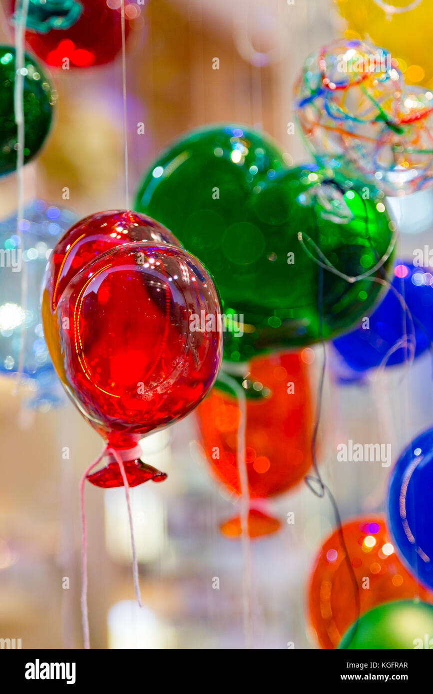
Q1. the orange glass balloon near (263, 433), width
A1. 6.3 cm

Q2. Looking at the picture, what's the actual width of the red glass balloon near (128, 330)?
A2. 6.5 cm

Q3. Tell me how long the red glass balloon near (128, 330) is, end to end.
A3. 10.3 cm

